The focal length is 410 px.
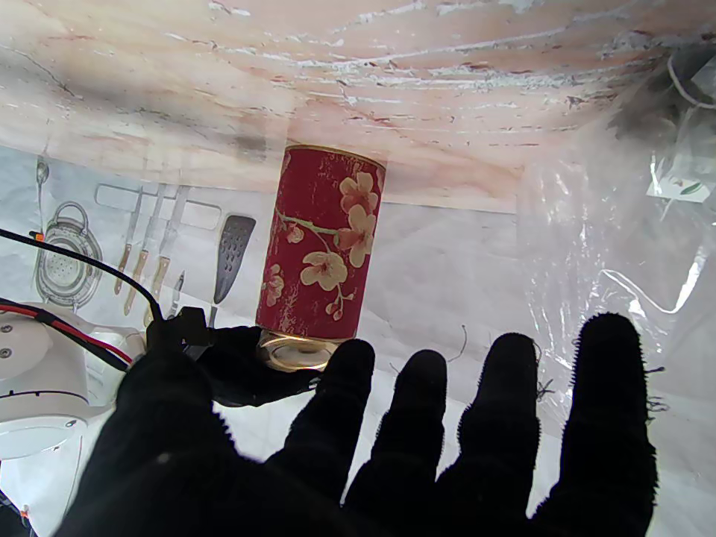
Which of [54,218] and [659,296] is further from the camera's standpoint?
[54,218]

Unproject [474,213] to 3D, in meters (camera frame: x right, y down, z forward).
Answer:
(0.157, -0.073, 0.540)

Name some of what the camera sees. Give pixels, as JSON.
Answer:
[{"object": "clear bag", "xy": [715, 186]}]

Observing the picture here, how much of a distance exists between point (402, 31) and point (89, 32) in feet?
0.564

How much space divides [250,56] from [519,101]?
0.459 ft

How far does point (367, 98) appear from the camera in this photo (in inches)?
9.43

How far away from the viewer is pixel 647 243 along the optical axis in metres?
0.157

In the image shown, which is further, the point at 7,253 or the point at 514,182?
the point at 7,253

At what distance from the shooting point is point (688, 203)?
142 millimetres

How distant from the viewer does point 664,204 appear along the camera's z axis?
0.487 ft

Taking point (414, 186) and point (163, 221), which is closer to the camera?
point (414, 186)

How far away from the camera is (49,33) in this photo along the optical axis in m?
0.238

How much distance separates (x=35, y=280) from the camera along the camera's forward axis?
1.143 metres

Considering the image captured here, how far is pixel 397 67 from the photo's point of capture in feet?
0.640

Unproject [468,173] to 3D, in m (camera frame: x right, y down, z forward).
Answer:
(0.100, -0.086, 0.367)

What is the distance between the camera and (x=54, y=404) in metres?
0.284

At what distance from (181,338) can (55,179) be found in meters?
1.035

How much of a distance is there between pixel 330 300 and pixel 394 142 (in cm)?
14.3
